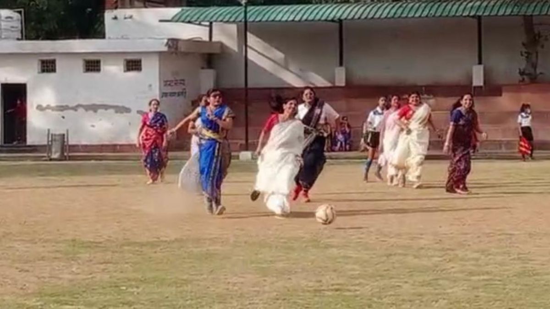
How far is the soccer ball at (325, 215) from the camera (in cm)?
1443.0
